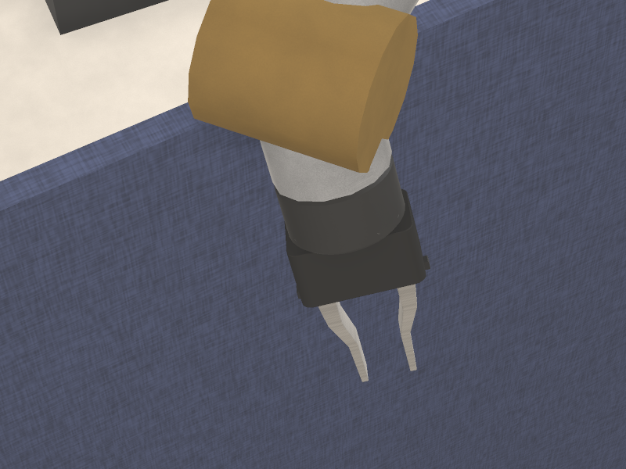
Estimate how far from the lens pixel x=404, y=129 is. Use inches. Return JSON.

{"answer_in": 46.3}

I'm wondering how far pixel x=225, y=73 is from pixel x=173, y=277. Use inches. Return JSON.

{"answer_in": 8.9}

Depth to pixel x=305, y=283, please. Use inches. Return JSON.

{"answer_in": 42.4}

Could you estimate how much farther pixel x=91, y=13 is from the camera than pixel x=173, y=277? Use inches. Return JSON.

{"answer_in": 12.7}

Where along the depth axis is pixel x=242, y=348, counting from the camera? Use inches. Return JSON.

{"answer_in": 51.1}

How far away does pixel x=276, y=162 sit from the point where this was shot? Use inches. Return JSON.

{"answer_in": 40.6}

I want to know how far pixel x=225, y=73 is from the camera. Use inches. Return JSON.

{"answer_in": 38.9}

